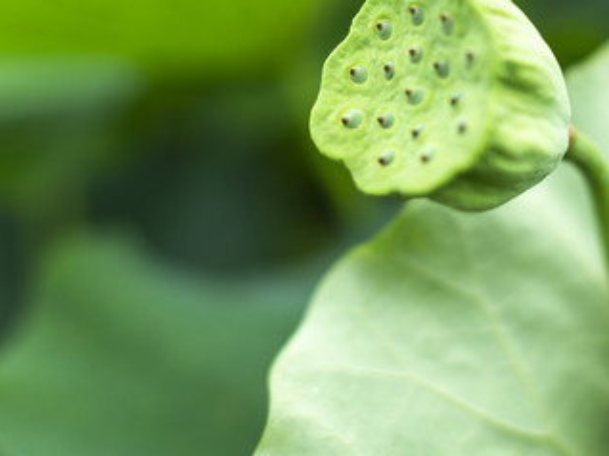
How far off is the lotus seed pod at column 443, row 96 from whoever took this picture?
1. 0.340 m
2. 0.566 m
2. 0.566 m
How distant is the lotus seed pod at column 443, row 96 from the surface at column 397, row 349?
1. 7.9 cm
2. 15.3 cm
2. 15.3 cm
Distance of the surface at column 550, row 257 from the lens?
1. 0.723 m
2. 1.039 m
1. 0.723 m
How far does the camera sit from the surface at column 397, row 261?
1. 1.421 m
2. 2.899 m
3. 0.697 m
3. 0.697 m
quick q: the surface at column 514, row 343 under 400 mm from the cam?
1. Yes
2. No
2. No
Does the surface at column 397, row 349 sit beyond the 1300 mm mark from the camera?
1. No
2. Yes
1. No
